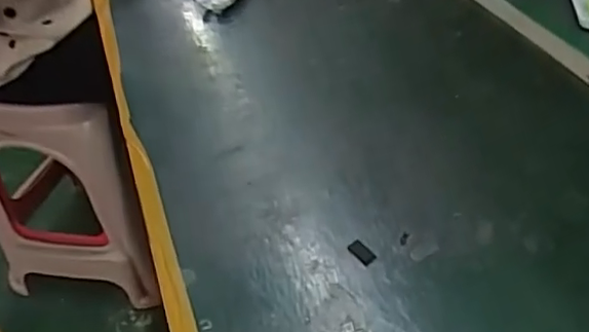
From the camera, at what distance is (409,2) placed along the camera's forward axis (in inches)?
27.86

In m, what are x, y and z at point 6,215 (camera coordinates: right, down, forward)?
(-0.555, 0.096, 1.257)

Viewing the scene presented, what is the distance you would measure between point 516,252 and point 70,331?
45.88 inches

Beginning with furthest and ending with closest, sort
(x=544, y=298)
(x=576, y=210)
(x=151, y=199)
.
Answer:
(x=151, y=199), (x=576, y=210), (x=544, y=298)

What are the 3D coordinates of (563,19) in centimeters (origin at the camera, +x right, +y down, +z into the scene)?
(30.7, -16.8, 63.5)

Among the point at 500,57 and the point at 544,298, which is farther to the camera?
the point at 500,57

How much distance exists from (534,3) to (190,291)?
1.699 ft

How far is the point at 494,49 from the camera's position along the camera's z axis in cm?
59.9

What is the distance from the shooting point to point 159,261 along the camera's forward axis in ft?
1.509

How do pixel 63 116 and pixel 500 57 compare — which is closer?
pixel 500 57

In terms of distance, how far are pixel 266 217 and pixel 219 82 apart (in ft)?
0.642

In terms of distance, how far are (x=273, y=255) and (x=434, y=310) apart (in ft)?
0.415

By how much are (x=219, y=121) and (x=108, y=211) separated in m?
0.685

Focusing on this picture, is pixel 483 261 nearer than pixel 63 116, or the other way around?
pixel 483 261

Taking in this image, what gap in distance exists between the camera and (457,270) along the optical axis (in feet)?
1.309

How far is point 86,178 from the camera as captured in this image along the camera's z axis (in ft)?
3.732

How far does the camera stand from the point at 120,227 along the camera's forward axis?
119.7 centimetres

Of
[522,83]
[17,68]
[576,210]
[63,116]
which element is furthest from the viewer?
[63,116]

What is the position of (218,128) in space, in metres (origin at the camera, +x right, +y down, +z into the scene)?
(-0.069, -0.034, 0.563)

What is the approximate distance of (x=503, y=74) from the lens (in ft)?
1.903

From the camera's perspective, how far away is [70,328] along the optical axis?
1.350 m

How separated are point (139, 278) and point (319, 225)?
2.888 ft

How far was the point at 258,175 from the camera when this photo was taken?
517 mm
